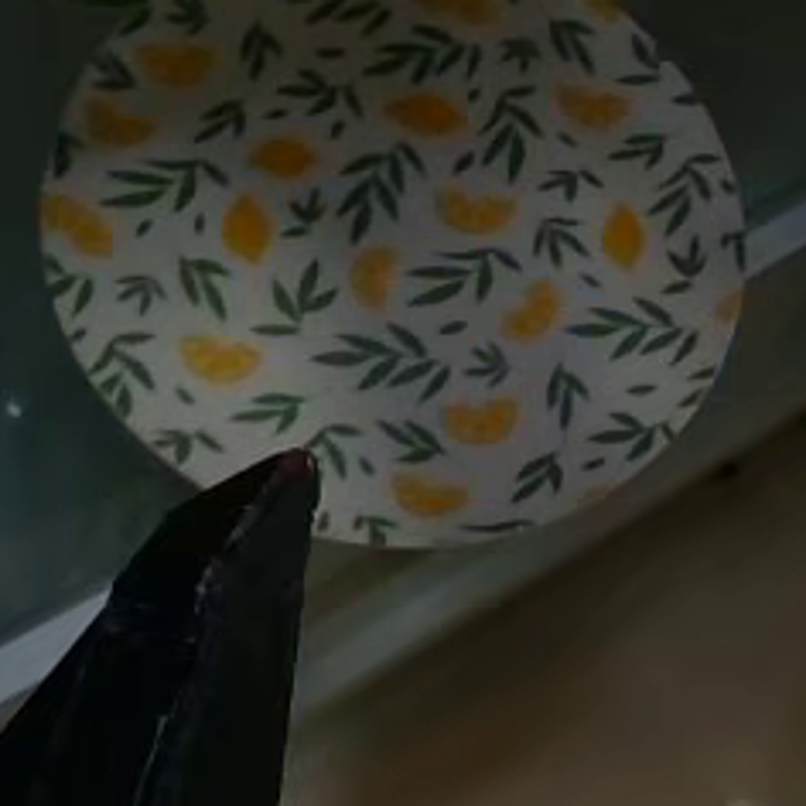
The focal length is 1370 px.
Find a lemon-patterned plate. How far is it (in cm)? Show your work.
Position in the image: (394, 213)
Edge pixels: (72, 97), (715, 364)
Span in pixels = sqrt((715 - 72)^2 + (364 - 97)^2) = 696 px
Actual span: about 13.6 cm
Depth = focal length * actual span / span in pixels = 1370 * 13.6 / 696 = 26.8 cm
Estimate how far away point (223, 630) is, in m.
0.082
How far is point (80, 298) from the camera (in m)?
0.252
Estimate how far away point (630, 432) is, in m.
0.265
